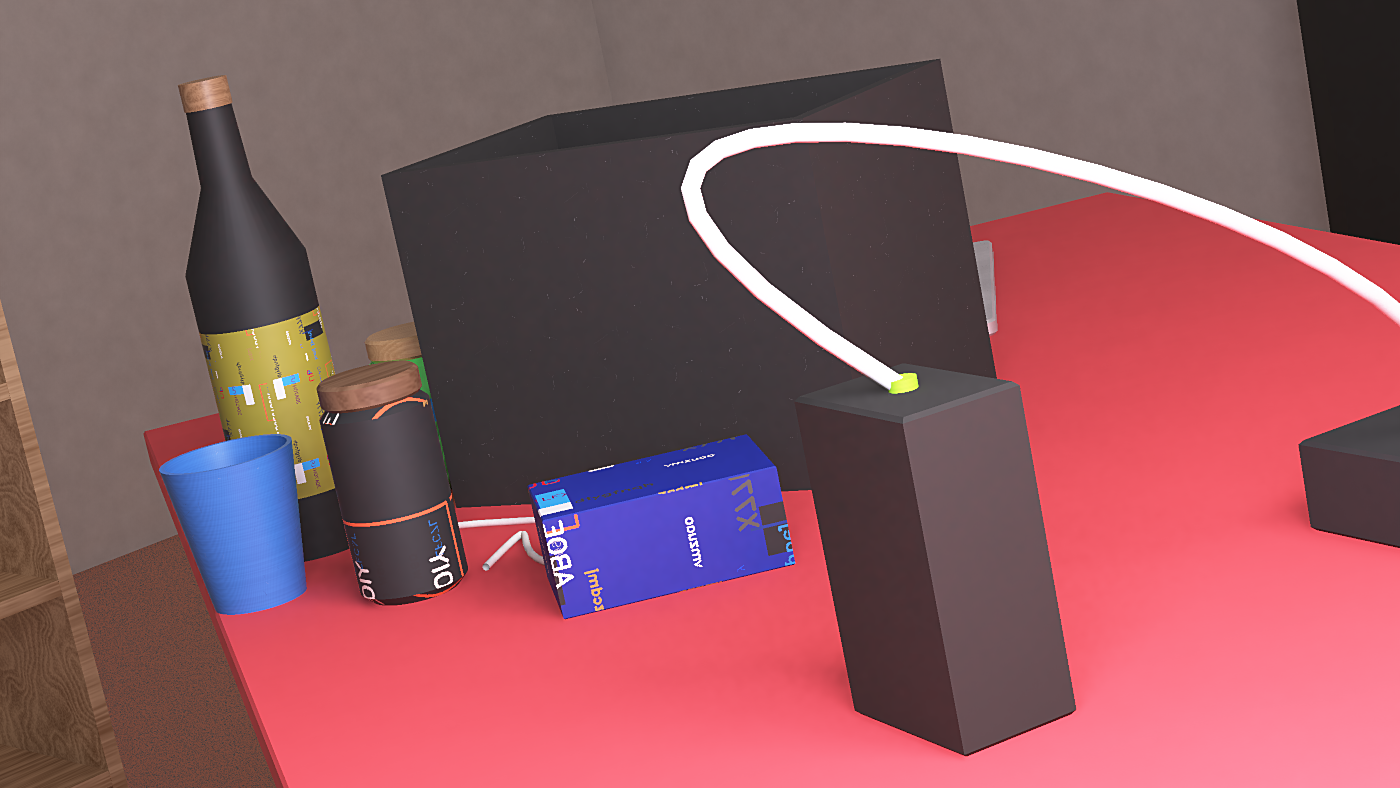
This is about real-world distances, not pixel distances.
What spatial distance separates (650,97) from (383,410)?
4.774m

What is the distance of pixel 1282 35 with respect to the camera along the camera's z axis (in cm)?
482.6

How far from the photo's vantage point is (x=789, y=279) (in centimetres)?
146.6

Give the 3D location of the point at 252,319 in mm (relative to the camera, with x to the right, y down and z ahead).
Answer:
(-273, -45, 1539)

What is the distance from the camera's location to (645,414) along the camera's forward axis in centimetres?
154.0

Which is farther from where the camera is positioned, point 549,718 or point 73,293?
point 73,293

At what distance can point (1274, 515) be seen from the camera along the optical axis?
4.181 feet

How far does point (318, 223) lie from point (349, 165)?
157 mm

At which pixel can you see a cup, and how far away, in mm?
(241, 520), 1462 mm

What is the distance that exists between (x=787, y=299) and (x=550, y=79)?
16.766ft

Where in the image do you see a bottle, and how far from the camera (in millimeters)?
(258,312), 1539 millimeters

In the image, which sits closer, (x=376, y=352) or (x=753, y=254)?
(x=753, y=254)

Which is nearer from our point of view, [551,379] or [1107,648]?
[1107,648]

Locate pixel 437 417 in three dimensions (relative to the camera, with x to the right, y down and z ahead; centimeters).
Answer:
(-16.8, 1.5, 161.7)

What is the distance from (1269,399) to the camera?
1.494m

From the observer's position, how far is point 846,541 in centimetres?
107.7

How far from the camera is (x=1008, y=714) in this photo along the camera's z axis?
1.046 meters

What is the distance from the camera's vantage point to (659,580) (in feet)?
4.415

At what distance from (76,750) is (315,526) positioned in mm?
1131
